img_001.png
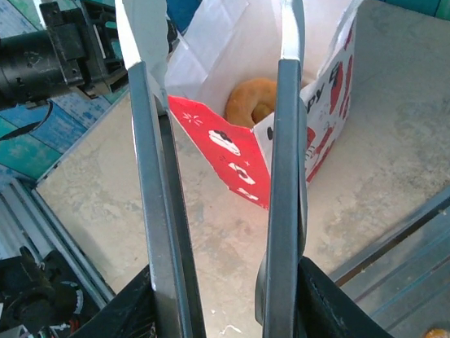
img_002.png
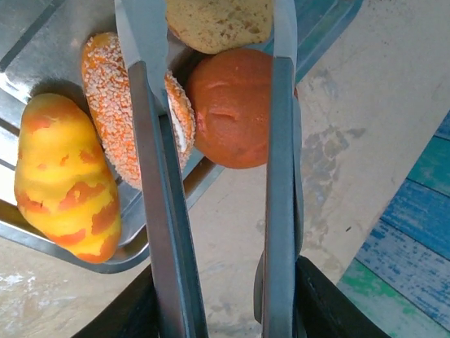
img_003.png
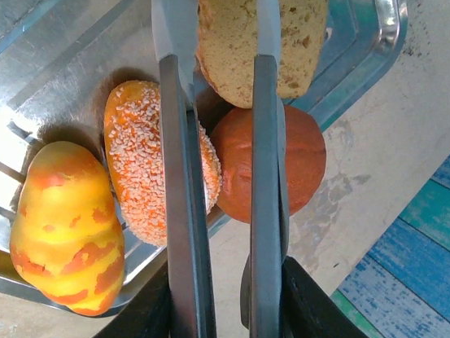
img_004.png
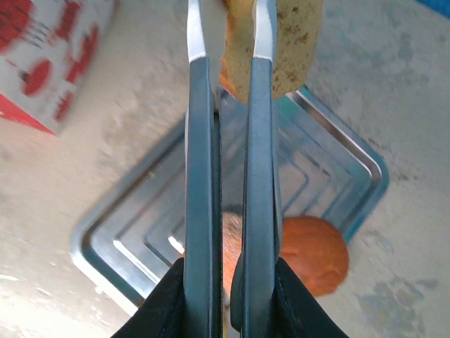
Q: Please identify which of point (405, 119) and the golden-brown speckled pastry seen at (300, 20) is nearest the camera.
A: golden-brown speckled pastry seen at (300, 20)
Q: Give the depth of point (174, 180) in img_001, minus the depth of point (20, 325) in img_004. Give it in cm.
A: -25.0
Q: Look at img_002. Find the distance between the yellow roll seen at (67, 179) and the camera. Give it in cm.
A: 19.8
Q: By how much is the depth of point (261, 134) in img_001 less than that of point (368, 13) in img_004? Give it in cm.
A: 21.4
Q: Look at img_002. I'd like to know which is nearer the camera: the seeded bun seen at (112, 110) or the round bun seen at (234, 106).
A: seeded bun
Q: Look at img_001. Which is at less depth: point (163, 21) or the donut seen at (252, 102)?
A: point (163, 21)
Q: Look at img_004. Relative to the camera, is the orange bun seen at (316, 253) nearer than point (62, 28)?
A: no
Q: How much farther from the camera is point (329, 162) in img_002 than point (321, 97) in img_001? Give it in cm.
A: 8.5
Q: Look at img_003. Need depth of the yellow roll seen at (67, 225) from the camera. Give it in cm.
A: 17.0
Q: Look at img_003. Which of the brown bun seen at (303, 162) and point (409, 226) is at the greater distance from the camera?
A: point (409, 226)
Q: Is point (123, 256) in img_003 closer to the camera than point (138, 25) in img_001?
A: no
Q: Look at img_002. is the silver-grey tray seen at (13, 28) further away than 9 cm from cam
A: yes
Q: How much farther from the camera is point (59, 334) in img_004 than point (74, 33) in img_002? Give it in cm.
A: 14.9
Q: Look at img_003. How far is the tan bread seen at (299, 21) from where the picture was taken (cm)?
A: 19.0
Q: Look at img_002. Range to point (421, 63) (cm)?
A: 37.8
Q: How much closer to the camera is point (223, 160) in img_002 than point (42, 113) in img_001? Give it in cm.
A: 40.7
